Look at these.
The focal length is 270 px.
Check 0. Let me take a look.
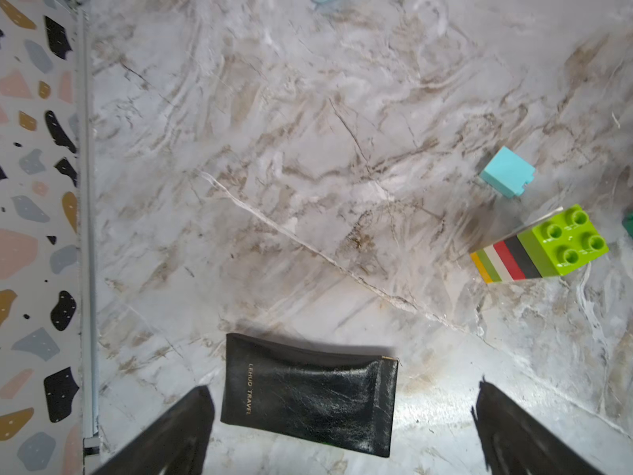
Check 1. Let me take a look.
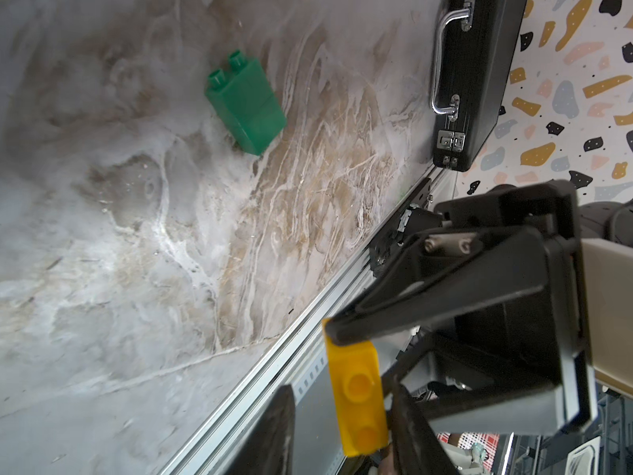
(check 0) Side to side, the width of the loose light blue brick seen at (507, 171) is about 4.3 cm.
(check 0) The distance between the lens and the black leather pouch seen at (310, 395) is 26.2 cm.
